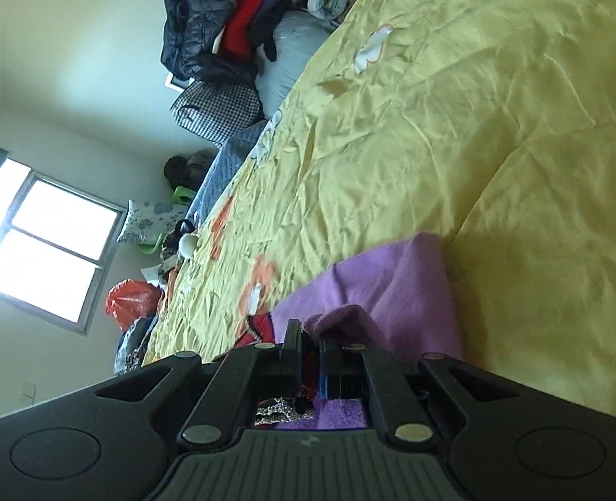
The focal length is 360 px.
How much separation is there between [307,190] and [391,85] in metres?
0.117

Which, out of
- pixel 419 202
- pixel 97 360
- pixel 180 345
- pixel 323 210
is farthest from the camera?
pixel 97 360

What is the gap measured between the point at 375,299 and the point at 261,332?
0.145 m

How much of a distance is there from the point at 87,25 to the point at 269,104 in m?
1.625

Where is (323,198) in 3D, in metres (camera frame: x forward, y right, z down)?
(0.282, 0.012, -0.041)

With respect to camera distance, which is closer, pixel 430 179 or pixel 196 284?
pixel 430 179

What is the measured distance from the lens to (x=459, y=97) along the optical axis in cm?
16.7

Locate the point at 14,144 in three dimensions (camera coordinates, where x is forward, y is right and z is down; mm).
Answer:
(2306, -2618, -929)

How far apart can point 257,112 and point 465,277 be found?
74.68 inches

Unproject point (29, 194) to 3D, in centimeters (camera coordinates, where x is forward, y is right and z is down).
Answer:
(227.1, -228.0, -44.6)

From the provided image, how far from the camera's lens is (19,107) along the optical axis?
2342mm

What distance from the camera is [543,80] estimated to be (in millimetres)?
116

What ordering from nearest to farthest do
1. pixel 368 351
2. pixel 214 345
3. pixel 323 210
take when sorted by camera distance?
pixel 368 351 → pixel 323 210 → pixel 214 345

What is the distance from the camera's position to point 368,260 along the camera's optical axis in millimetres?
191

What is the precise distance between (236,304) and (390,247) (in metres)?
0.272

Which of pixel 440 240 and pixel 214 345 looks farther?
pixel 214 345

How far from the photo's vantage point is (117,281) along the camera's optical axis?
7.909ft

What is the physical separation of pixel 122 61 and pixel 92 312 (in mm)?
1858

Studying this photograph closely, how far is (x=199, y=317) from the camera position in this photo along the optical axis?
57.0 centimetres

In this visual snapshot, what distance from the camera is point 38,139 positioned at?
246.5 cm

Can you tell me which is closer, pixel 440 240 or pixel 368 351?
pixel 368 351

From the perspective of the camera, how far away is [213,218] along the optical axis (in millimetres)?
773

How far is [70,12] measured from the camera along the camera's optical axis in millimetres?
1731
